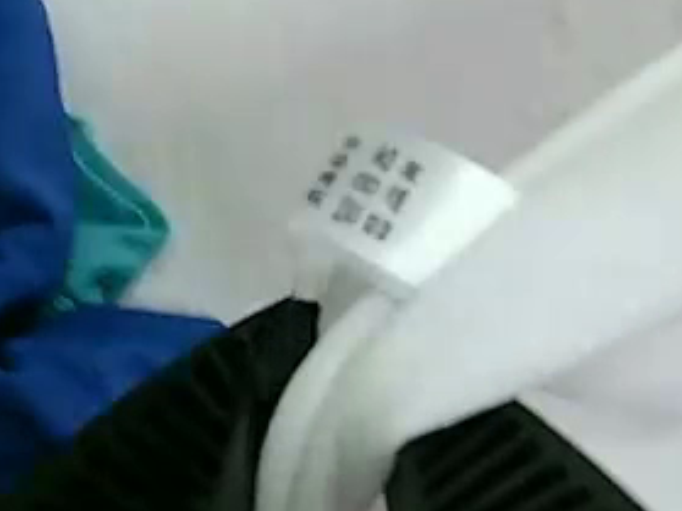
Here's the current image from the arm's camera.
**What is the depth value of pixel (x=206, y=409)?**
8.7 centimetres

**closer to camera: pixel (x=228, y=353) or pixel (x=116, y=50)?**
pixel (x=228, y=353)

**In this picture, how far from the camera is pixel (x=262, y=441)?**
9.1 centimetres

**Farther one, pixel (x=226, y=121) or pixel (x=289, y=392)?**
pixel (x=226, y=121)

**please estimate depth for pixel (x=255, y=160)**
30.0 centimetres

